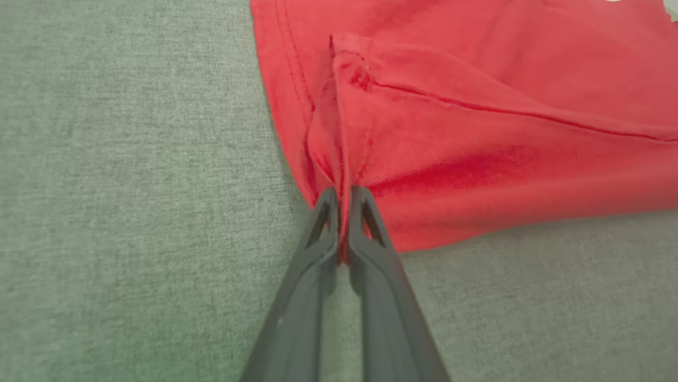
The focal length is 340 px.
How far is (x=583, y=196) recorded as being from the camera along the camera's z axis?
0.512 feet

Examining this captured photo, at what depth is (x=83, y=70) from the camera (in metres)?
0.126

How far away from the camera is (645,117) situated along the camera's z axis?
0.207m

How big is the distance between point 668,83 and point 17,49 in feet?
1.288

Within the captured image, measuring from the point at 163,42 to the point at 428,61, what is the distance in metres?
0.123

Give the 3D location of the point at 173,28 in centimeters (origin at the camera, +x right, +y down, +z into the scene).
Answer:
(-7.5, -7.4, 14.7)

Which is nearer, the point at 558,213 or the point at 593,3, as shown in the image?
the point at 558,213

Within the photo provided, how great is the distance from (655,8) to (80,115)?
1.552 feet

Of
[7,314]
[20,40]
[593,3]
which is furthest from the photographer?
[593,3]

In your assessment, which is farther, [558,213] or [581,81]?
[581,81]

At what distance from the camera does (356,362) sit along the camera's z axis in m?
0.108

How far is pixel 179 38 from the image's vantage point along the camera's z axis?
0.473ft

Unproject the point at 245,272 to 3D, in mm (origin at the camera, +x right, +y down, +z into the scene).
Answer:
(-31, 27, 108)

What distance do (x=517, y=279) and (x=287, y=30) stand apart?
15.6 cm

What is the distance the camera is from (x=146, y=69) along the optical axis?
132mm

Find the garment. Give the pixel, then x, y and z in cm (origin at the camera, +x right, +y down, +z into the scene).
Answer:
(517, 98), at (9.1, -4.7, 16.7)

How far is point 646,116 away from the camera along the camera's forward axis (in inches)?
8.20

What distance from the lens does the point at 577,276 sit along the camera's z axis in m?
0.144
